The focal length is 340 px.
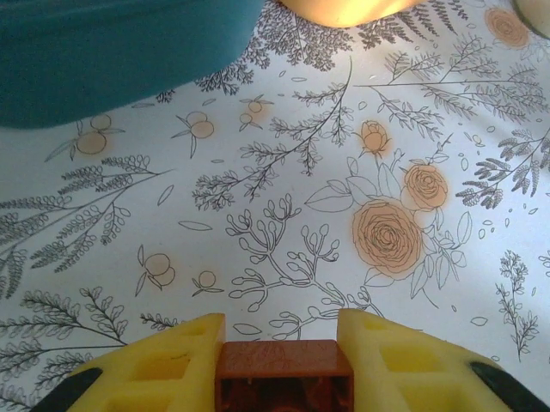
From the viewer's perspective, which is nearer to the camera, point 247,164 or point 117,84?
point 117,84

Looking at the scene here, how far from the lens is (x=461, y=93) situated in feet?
0.711

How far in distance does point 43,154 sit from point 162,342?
10.7cm

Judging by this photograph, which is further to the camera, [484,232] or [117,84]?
[484,232]

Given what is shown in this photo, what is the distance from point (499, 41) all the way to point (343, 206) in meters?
0.200

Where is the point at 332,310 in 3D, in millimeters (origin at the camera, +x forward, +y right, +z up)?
(146, 24, -45)

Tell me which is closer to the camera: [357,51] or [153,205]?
[153,205]

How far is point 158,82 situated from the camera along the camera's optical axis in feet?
0.461

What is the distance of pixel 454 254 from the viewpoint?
0.172 metres

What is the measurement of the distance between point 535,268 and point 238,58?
199 mm

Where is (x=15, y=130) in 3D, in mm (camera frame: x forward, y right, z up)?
(136, -107, 31)

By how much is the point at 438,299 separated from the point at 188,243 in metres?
0.121

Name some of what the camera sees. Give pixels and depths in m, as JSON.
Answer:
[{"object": "desk", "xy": [344, 171], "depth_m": 0.172}]

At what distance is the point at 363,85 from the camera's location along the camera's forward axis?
0.196 m

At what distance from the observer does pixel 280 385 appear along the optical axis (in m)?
0.071

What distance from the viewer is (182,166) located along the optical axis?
15.0 cm

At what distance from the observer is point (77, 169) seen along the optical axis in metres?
0.137

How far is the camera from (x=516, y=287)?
0.175 metres
